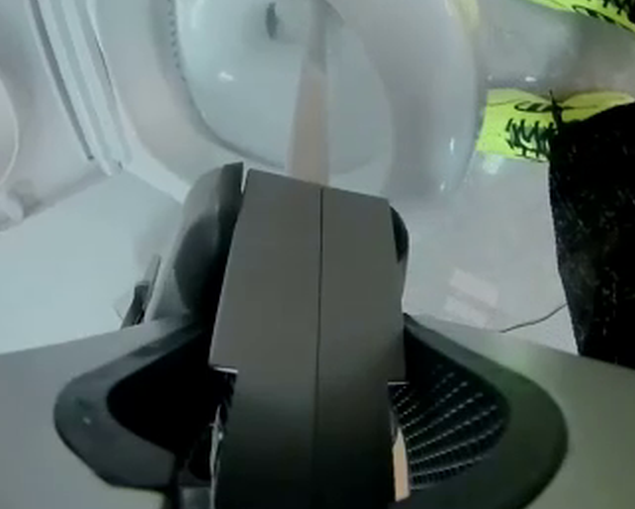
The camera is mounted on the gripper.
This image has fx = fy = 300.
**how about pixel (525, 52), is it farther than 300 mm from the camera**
Yes

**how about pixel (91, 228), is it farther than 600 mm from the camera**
Yes

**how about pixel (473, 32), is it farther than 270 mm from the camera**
No

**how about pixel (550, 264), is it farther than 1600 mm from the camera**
No

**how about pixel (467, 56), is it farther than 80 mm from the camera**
Yes

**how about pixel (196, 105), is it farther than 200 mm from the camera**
Yes

